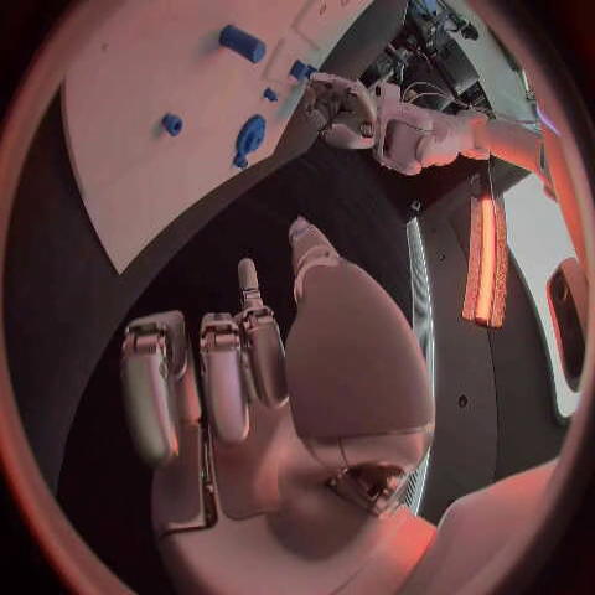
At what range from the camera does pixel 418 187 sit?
6.587ft

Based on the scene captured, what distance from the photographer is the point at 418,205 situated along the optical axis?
206.8 centimetres

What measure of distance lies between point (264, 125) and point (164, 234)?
21.8 centimetres

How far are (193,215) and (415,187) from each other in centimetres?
303.5

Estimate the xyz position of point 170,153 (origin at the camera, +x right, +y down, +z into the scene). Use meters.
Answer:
(-0.126, -0.119, 0.120)

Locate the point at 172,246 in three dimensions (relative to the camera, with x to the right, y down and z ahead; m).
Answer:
(-0.220, -0.076, 0.256)

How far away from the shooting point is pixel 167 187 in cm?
15.0

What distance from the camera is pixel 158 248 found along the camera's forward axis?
0.703 ft

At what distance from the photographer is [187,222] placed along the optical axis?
0.260 meters

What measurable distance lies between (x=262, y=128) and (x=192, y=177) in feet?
0.429

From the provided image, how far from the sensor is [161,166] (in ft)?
0.397

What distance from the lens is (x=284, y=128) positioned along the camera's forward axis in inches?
12.49

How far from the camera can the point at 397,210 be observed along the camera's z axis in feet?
7.276

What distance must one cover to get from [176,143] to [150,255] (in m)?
0.154

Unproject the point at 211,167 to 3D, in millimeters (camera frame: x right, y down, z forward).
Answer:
(-123, -156, 207)

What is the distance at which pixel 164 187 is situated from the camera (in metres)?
0.144

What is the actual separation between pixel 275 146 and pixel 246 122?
0.206 m

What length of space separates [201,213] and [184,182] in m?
0.123
